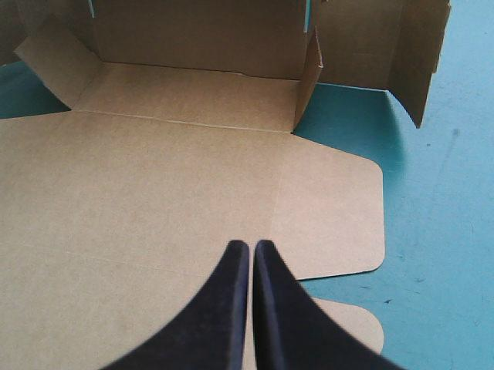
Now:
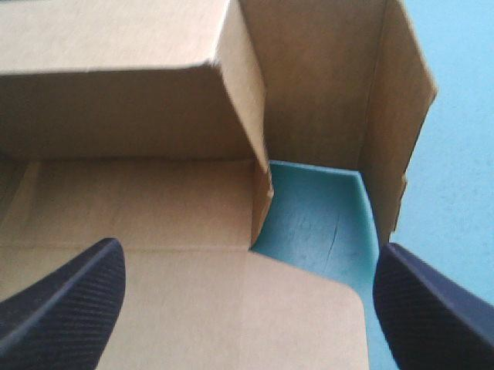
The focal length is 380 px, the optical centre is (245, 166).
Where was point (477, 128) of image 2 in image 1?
out of view
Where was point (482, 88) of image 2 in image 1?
out of view
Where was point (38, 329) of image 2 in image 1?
on the gripper
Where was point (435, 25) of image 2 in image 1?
out of view
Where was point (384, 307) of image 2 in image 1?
on the gripper
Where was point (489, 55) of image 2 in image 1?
out of view
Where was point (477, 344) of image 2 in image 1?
on the gripper
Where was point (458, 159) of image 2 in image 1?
out of view
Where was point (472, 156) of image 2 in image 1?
out of view
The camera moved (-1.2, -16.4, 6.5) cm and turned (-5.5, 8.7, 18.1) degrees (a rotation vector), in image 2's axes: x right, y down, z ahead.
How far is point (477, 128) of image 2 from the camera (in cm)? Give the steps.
In image 1: out of view, so can't triangulate
Depth: about 39.6 cm
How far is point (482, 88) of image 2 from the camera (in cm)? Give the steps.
In image 1: out of view, so can't triangulate
Depth: about 42.2 cm
